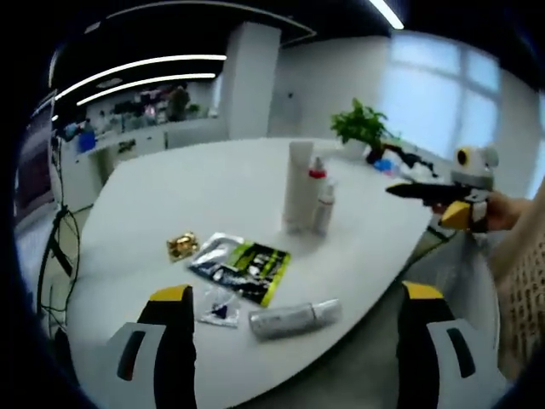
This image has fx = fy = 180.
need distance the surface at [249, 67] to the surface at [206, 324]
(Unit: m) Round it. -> Looks like 3.03 metres.
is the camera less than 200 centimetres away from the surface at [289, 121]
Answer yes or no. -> no
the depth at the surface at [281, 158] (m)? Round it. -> Around 0.85 metres.
